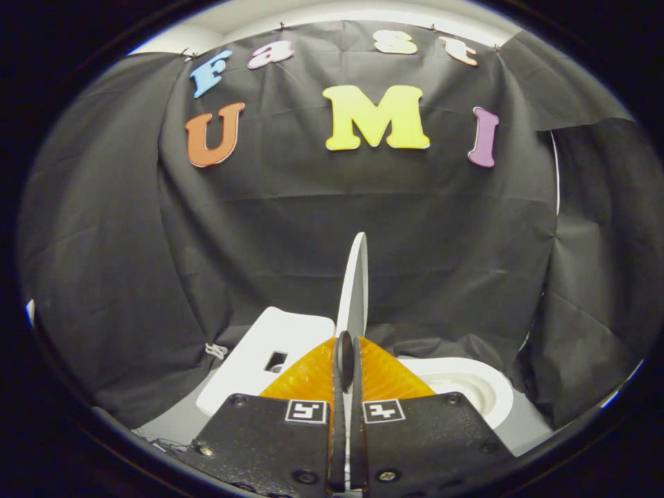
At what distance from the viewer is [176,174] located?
0.838 m

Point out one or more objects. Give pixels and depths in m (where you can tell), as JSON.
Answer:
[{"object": "pale floor strip", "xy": [174, 422]}, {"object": "white tank", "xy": [274, 349], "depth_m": 0.418}, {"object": "open white bowl", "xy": [469, 389], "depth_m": 0.439}, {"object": "small white cord", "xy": [216, 351]}]

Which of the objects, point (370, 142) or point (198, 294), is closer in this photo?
point (370, 142)

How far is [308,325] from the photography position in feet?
1.701

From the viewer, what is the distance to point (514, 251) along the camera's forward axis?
790mm

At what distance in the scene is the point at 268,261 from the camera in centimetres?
105.5

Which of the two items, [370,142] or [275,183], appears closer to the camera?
[370,142]

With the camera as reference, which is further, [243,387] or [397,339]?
[397,339]

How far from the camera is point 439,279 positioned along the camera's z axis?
3.262 feet

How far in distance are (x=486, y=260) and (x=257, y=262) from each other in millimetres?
1130

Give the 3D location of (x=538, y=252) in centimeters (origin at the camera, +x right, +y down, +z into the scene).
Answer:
(96.1, 1.1, 70.2)

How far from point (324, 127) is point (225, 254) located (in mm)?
819

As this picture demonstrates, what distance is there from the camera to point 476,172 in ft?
2.453

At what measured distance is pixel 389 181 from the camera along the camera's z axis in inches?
32.44

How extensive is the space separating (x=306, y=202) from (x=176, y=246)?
2.491 feet

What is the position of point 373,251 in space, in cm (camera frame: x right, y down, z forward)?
(18.0, 1.2, 96.9)

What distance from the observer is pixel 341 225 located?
93.2 cm

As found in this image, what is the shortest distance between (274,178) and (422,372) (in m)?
0.951
